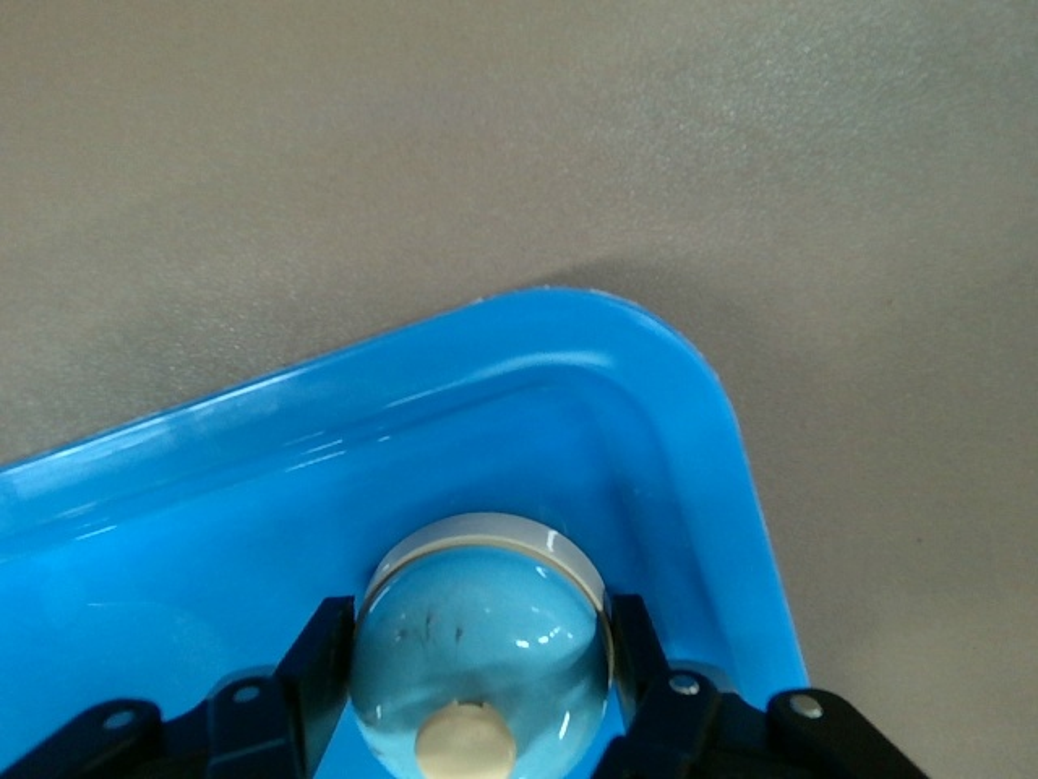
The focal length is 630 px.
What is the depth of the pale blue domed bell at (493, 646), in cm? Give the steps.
Actual size ≈ 5.5 cm
Endpoints: (356, 646), (610, 646)
Size in pixels = 610 − 356 = 254 px
Depth = focal length × actual size / size in pixels = 630 × 5.5 / 254 = 13.6 cm
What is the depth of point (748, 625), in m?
0.12
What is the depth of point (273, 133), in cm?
13.7
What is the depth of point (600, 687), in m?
0.13
